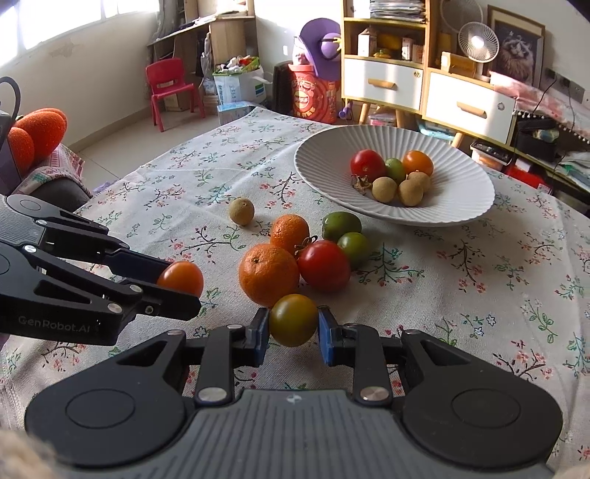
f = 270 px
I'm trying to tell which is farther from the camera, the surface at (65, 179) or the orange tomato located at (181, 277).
The surface at (65, 179)
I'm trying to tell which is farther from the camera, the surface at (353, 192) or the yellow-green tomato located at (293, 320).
The surface at (353, 192)
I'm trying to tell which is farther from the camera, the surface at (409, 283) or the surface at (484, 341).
The surface at (409, 283)
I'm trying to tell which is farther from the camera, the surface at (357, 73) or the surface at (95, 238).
The surface at (357, 73)
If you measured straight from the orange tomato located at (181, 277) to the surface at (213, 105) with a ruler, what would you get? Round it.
Approximately 181 cm
